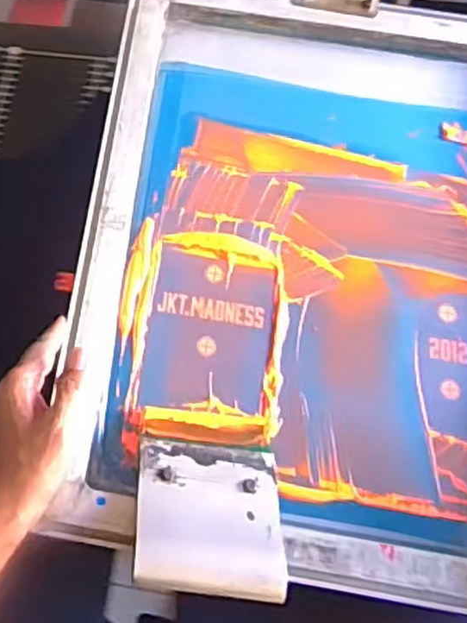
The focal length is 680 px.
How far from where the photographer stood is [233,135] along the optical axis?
625 millimetres

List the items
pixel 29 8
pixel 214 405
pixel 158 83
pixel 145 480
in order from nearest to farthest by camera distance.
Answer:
pixel 145 480 → pixel 214 405 → pixel 158 83 → pixel 29 8

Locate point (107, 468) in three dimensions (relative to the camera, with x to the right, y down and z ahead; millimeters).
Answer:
(-99, 117, 533)

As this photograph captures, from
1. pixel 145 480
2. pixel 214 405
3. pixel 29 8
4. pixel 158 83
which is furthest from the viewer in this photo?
pixel 29 8

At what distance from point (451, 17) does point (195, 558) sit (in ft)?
1.756

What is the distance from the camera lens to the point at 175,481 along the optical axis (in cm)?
51.3

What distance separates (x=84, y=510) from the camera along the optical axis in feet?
1.656

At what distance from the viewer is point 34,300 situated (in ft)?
2.090

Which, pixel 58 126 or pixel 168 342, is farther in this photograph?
pixel 58 126

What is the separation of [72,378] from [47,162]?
0.927 feet

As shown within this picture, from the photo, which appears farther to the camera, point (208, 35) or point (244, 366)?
point (208, 35)

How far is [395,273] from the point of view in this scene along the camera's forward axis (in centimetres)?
61.4

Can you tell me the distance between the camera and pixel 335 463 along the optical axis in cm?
57.2

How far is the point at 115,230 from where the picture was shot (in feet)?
1.835

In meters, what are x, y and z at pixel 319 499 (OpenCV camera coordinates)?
(0.059, 0.137, 0.565)

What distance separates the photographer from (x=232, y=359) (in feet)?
1.895

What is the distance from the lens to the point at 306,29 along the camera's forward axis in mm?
659

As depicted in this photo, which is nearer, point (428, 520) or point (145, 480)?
point (145, 480)

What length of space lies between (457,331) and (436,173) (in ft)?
0.484

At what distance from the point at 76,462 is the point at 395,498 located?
24.3cm

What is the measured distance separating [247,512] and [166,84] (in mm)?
377

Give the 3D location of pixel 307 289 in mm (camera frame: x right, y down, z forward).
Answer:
(59, -22, 603)

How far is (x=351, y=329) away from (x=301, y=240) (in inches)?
3.36
